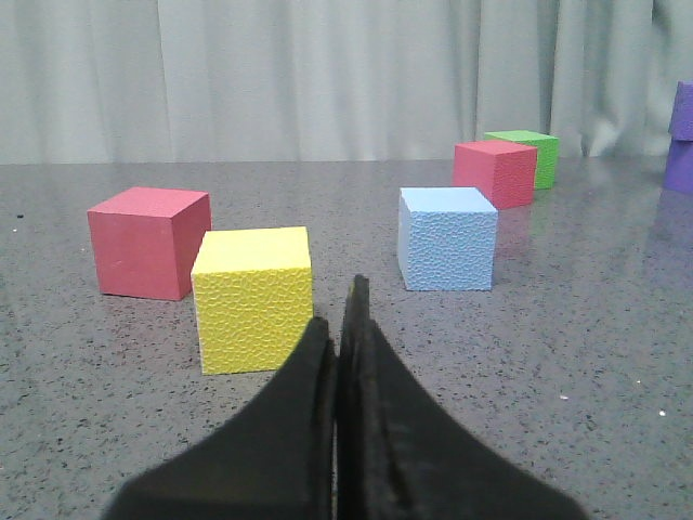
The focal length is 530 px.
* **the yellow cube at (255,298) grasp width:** 5.8 centimeters
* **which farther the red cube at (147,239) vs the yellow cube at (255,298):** the red cube
